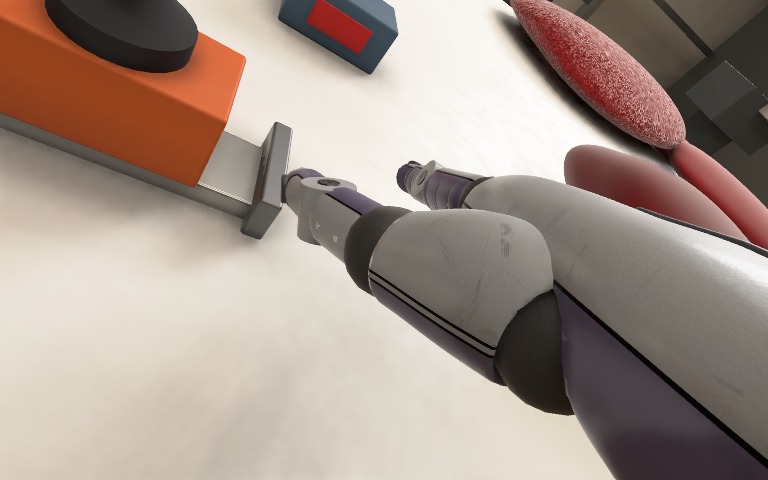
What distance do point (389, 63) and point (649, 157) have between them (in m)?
0.91

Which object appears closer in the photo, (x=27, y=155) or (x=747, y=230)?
(x=27, y=155)

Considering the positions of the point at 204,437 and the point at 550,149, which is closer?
the point at 204,437

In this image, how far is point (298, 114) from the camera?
33.4 cm

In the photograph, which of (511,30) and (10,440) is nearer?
(10,440)

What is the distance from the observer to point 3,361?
0.486ft

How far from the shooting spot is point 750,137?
2.51m

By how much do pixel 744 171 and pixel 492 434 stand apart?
4.23m

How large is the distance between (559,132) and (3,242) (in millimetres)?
748

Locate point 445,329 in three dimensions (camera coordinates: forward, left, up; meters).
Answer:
(0.091, -0.012, -0.018)

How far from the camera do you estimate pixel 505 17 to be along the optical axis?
1.12 m

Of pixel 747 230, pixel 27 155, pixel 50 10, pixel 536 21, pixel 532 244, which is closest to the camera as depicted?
pixel 532 244

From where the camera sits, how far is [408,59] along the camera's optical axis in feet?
1.77

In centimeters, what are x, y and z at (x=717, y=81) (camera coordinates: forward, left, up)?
(245.6, -180.5, 85.8)

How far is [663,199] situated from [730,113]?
104.59 inches

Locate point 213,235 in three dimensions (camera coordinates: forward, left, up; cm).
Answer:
(22.6, 8.5, 0.2)

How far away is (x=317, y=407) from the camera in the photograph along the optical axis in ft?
0.67

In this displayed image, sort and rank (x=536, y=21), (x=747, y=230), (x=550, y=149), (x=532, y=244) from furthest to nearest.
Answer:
(x=747, y=230)
(x=536, y=21)
(x=550, y=149)
(x=532, y=244)

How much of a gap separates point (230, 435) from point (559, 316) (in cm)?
14.6

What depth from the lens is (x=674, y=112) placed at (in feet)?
3.74

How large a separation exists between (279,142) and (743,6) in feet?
17.27

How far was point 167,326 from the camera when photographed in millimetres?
186

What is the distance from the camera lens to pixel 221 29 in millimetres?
342
